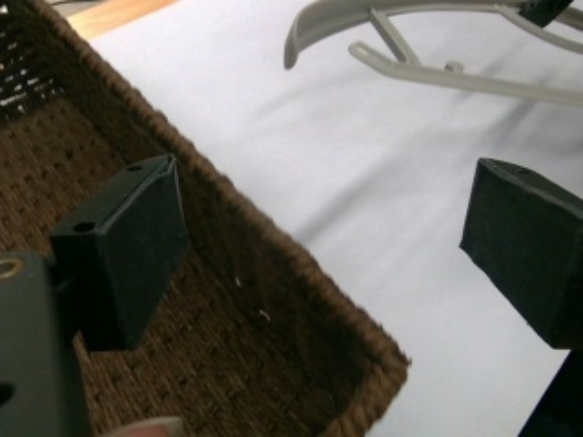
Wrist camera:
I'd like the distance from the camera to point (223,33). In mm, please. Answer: 425 millimetres.
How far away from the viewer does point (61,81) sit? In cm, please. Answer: Around 34.2 centimetres.
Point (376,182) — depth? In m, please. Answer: Estimated at 0.310 metres.
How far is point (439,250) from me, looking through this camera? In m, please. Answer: 0.276 metres, roughly.
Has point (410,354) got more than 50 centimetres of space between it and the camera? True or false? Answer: false
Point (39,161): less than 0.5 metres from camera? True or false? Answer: true
